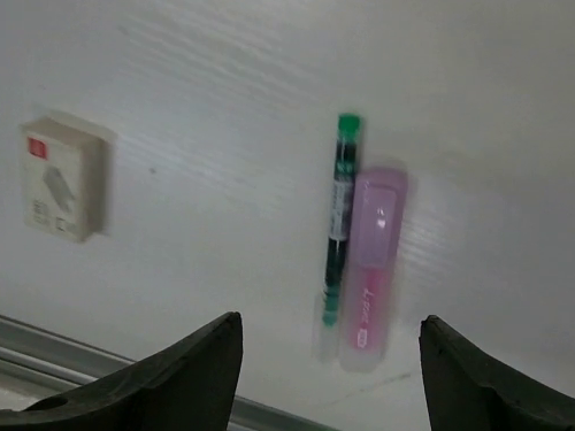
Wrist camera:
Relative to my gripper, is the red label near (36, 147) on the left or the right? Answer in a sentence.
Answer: Measured against the claw, the red label near (36, 147) lies left.
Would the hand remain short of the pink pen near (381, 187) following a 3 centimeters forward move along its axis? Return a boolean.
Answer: True
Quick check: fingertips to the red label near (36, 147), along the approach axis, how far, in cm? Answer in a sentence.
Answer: The fingertips would draw level with the red label near (36, 147) after a forward move of 9.4 centimeters.
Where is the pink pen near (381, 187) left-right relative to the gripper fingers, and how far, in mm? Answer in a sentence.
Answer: Centering the tool tip on the pink pen near (381, 187) calls for a sideways translation of 21 millimeters right.
